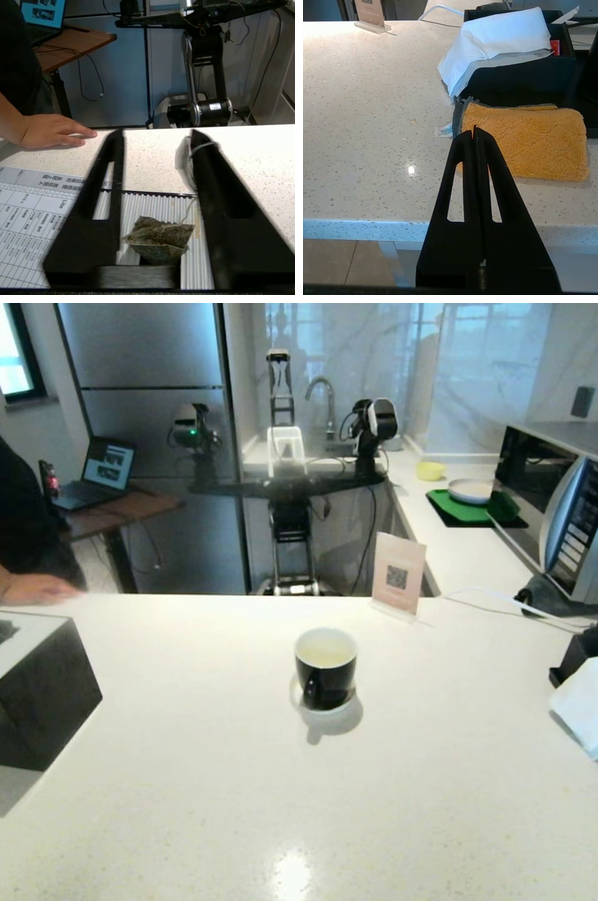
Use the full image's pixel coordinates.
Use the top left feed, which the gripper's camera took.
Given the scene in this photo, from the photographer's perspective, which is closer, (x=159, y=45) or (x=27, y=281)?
(x=27, y=281)

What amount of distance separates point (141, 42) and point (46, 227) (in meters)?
1.441

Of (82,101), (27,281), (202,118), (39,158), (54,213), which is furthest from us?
(82,101)

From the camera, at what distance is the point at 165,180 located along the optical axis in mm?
458

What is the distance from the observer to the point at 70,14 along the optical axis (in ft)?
4.538

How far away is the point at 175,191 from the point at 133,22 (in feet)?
3.489

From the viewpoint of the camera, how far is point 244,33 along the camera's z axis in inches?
59.42

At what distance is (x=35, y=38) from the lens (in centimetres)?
118.2

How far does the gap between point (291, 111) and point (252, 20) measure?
0.533 meters

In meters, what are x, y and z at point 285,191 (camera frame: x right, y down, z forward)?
(0.218, 0.069, 0.430)

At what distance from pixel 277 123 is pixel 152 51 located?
0.846 m

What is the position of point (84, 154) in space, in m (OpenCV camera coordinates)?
(-0.124, 0.014, 0.517)

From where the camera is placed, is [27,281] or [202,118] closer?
[27,281]

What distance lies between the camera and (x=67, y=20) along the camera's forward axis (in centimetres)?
138.9

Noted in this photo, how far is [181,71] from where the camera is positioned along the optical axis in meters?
1.768

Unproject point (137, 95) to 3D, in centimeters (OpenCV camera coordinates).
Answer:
(-7.0, -36.1, 185.7)

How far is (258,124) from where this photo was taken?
1771mm

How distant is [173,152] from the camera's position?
1.674 feet

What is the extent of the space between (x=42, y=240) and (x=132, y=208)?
21.9 centimetres

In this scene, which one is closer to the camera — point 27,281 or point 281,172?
point 27,281

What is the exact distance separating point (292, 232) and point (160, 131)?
295 mm

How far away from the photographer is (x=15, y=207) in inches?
16.79

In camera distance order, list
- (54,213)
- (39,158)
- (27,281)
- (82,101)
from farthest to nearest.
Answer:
1. (82,101)
2. (39,158)
3. (54,213)
4. (27,281)
